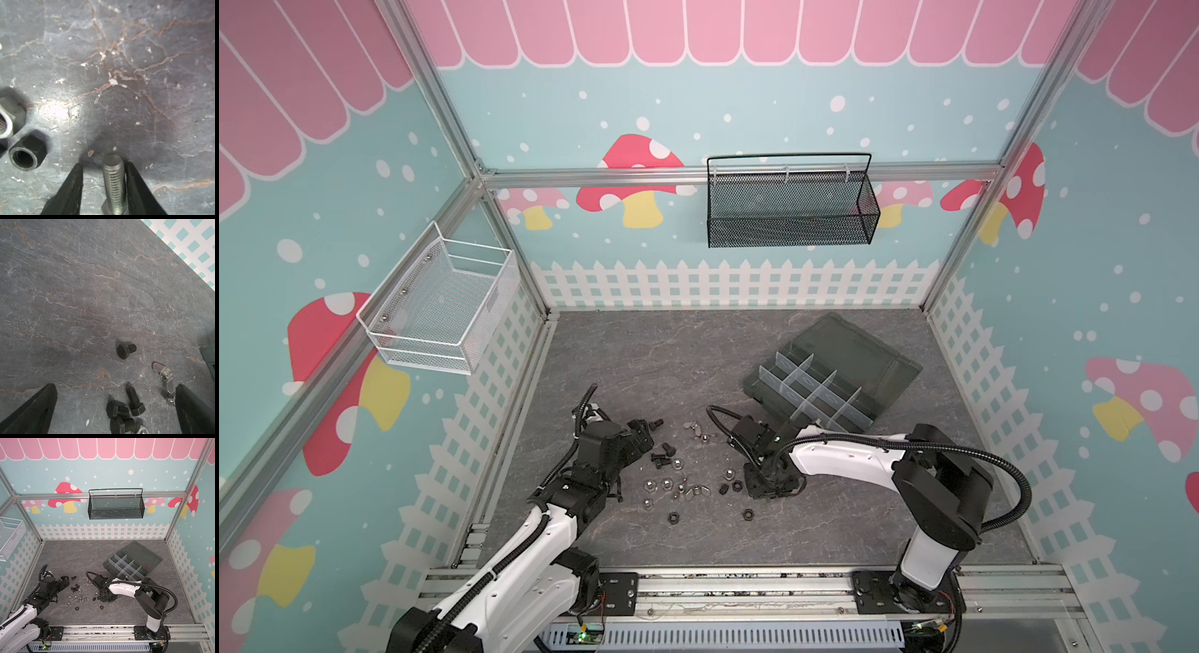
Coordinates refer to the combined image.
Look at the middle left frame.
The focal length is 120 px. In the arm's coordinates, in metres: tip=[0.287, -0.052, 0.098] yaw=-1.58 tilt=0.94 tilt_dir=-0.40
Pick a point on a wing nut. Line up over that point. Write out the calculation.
Wing nut: pixel (163, 374)
Going straight down, the gripper lands at: (82, 384)
Offset right in the picture ≈ 0.148 m
Offset up in the picture ≈ 0.010 m
Picture right, in the arm's axes = (cos(yaw), sin(yaw)) = (cos(-1.58), sin(-1.58)) = (-0.009, -1.000)
Picture up, in the arm's axes = (-sin(yaw), cos(yaw)) = (1.000, -0.009)
Move = offset right × picture right + offset up × picture up = 0.148 × (-0.009, -1.000) + 0.010 × (1.000, -0.009) = (0.009, -0.148) m
New position = tip + move = (0.287, -0.052) + (0.009, -0.148) = (0.296, -0.200) m
Distance to move = √(0.009² + (-0.148)²) = 0.148 m
Lined up before moving (within 0.02 m)? 0.148 ≥ 0.02, so no
